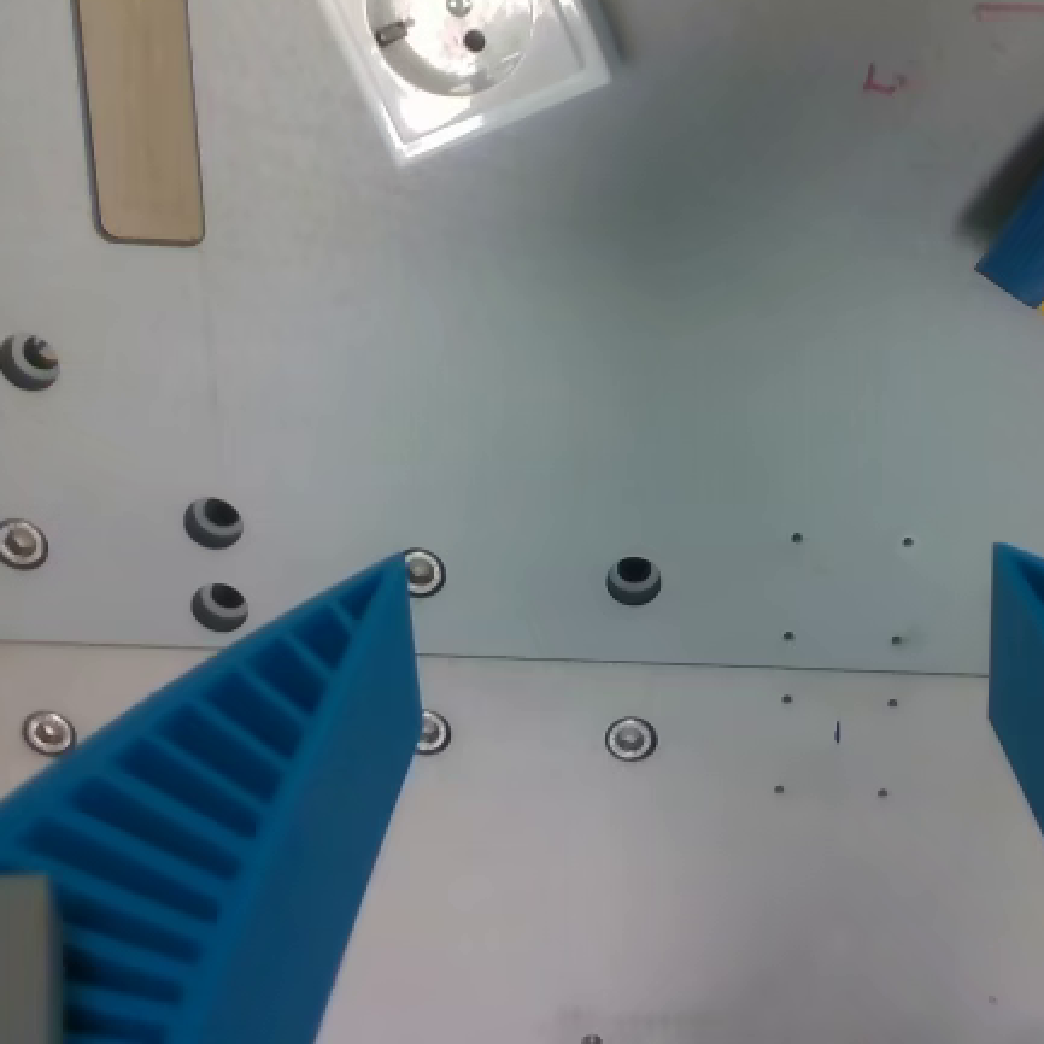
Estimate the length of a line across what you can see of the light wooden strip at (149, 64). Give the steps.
Actual size: about 3.8 cm
Edges: (82, 69), (190, 61)
Size in pixels = sqrt((190 - 82)^2 + (69 - 61)^2) = 108 px
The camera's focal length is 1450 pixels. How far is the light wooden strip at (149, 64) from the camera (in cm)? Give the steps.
Distance = focal length * actual size / size in pixels = 1450 * 3.8 / 108 = 51.0 cm
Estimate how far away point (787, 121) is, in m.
0.528
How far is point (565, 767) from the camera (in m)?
0.655
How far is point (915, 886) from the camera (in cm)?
69.0
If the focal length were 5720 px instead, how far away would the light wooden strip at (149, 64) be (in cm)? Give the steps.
Distance = focal length * actual size / size in pixels = 5720 * 3.8 / 108 = 201.3 cm
